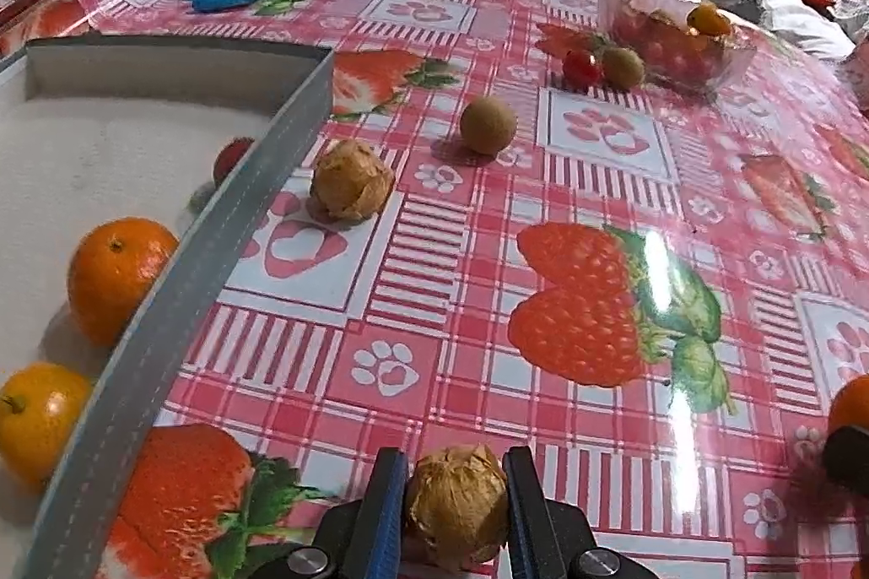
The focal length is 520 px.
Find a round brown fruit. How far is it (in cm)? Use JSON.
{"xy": [489, 127], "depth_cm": 21.1}
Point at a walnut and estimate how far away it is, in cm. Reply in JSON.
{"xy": [457, 516], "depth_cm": 10.3}
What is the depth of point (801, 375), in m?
0.178
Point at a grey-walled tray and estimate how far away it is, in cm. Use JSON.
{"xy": [249, 208], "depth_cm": 16.5}
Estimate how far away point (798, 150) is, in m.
0.305
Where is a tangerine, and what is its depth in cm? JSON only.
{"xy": [120, 280], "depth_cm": 11.8}
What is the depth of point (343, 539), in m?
0.088
